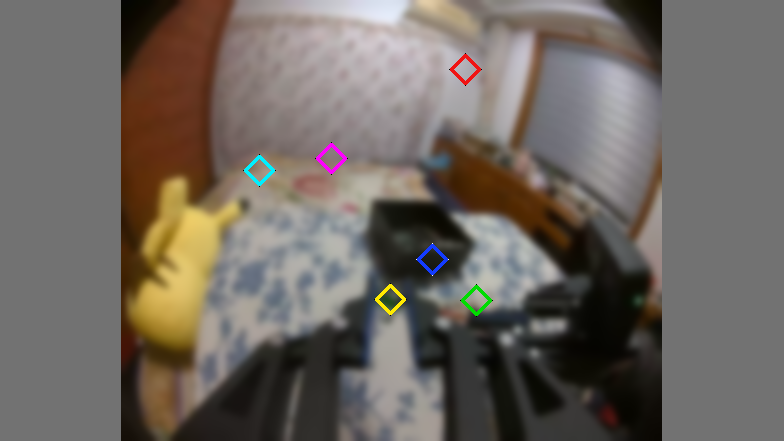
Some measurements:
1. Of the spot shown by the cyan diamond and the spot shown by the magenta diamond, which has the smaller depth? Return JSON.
{"answer": "spot shown by the cyan diamond"}
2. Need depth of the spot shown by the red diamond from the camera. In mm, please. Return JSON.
{"answer_mm": 1760}
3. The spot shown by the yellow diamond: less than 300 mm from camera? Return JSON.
{"answer": true}
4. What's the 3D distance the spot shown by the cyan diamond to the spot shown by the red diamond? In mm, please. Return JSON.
{"answer_mm": 2354}
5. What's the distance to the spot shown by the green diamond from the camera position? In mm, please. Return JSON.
{"answer_mm": 270}
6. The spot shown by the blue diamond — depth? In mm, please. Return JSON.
{"answer_mm": 279}
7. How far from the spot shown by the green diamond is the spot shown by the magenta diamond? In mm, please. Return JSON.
{"answer_mm": 2065}
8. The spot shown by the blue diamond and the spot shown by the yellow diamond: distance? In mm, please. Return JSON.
{"answer_mm": 166}
